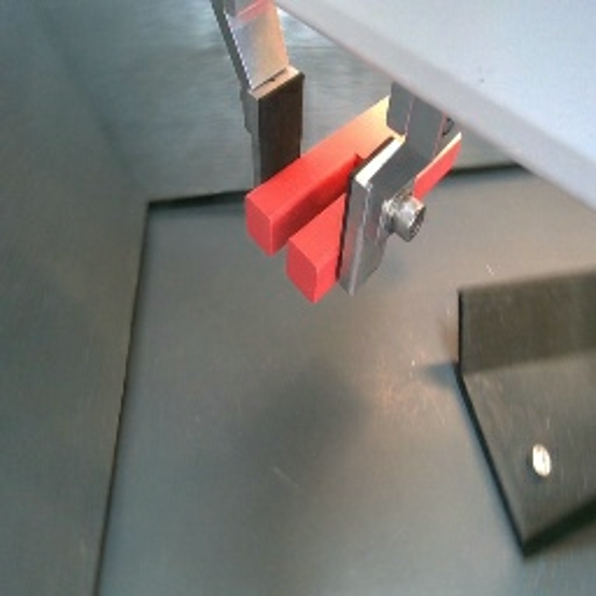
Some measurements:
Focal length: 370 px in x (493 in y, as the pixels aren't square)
Give me the depth of the point at x=73, y=94. -> 0.271 meters.
Is it the point at x=268, y=52 or the point at x=464, y=136 that's farther from the camera? -> The point at x=464, y=136.
In this picture, how far from the camera is the point at x=499, y=224? -> 0.299 meters.
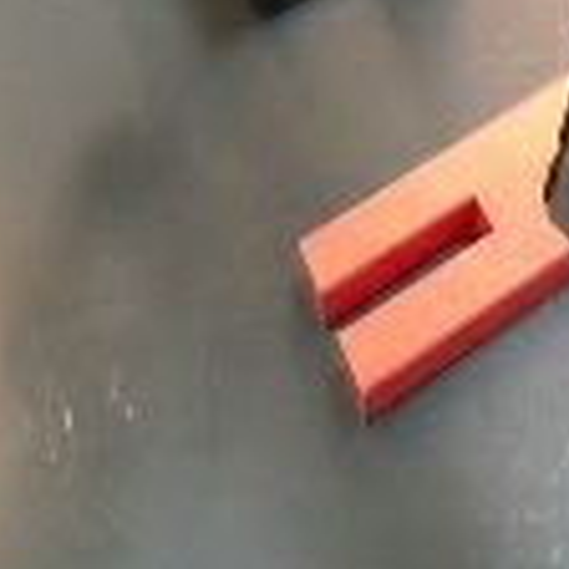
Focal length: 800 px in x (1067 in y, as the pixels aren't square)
Give me the depth of the point at x=27, y=312. -> 0.249 meters.
In this picture, how far from the camera is the point at x=27, y=469? -> 0.230 meters.
